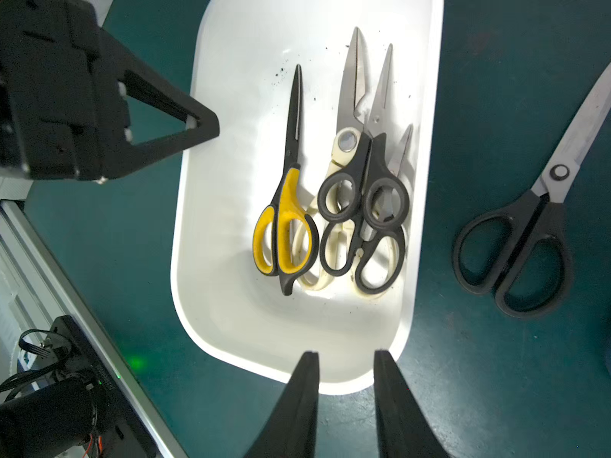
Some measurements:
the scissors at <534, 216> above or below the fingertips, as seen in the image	above
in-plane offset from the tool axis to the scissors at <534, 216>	13.1 centimetres right; 1.8 centimetres up
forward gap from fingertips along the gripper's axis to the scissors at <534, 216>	9.1 centimetres
